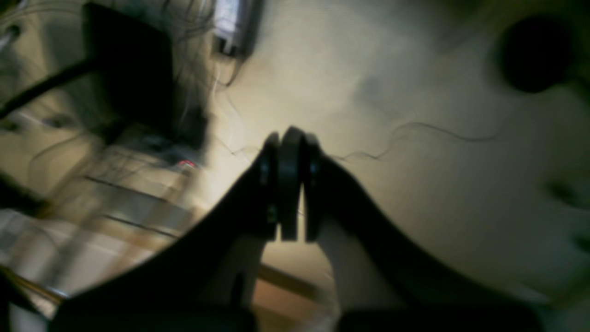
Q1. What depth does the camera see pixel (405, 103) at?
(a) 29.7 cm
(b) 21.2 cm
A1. b

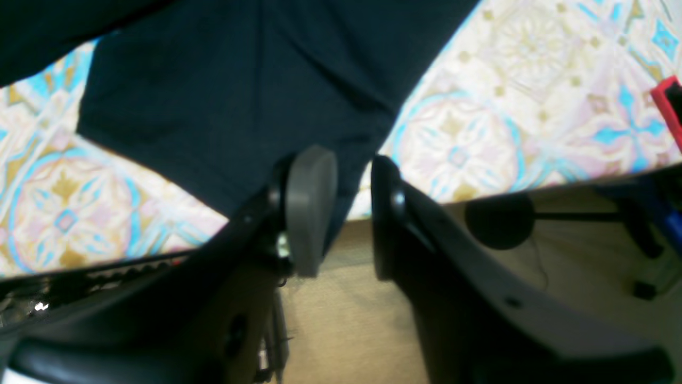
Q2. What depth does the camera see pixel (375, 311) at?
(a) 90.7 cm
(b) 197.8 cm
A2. a

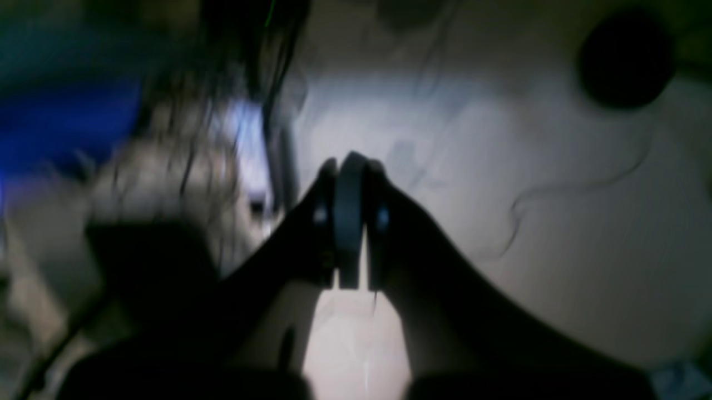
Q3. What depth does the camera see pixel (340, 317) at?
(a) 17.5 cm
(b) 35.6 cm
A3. b

